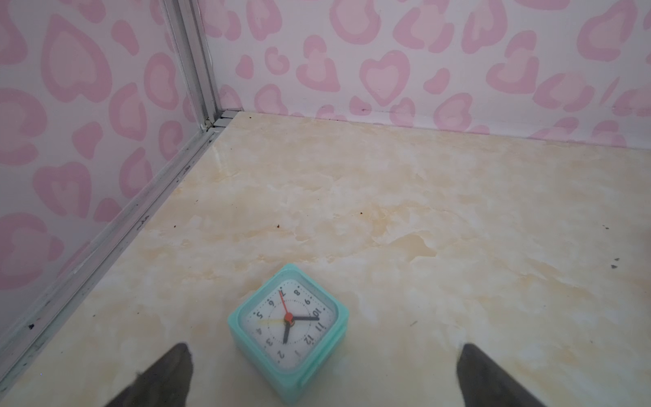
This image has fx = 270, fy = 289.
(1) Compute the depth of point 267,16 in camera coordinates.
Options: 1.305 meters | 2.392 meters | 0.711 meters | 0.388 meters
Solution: 0.388 meters
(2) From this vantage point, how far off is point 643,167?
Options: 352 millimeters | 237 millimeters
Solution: 352 millimeters
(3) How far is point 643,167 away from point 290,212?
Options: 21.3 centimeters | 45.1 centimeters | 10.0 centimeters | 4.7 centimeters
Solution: 45.1 centimeters
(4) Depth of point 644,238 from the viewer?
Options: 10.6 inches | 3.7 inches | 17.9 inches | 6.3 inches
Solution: 10.6 inches
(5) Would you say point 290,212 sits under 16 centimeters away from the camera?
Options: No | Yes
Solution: No
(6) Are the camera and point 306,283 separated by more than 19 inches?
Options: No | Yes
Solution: No
